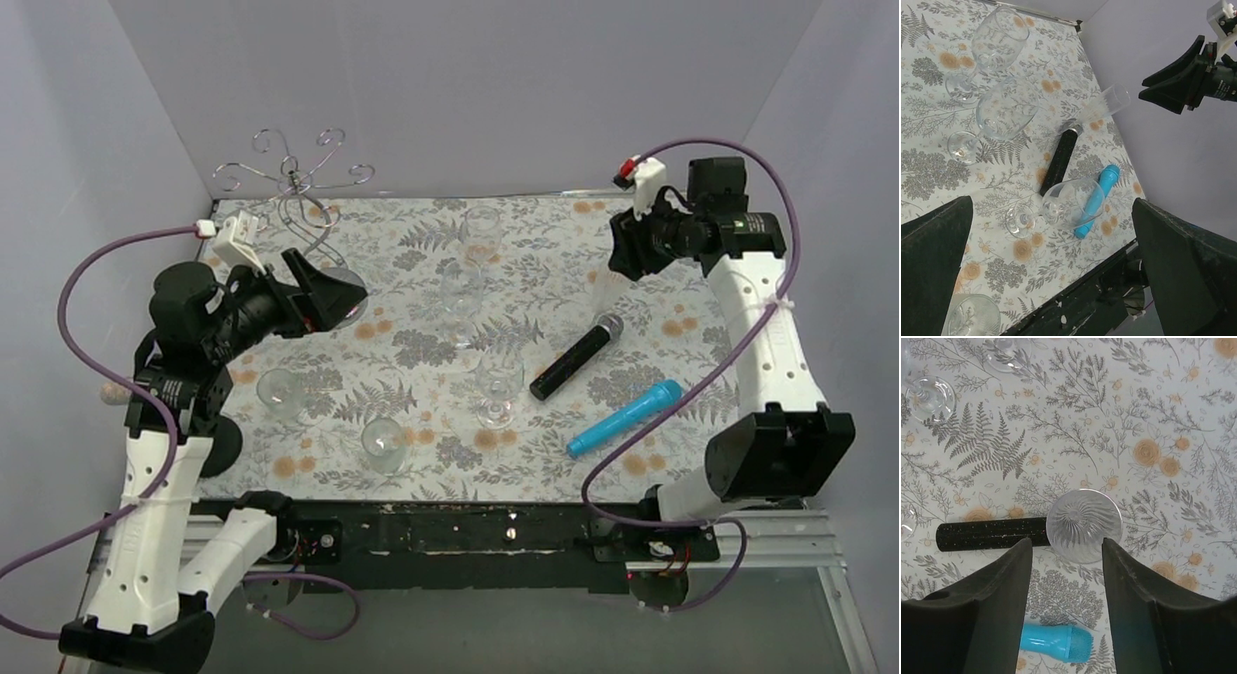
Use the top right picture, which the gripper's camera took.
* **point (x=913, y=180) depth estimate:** 431 millimeters
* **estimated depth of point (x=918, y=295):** 88 millimeters
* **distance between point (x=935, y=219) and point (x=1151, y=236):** 91 millimeters
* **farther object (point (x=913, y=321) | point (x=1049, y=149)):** point (x=1049, y=149)
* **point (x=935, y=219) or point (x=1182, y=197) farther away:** point (x=1182, y=197)
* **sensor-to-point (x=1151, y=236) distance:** 124 millimeters
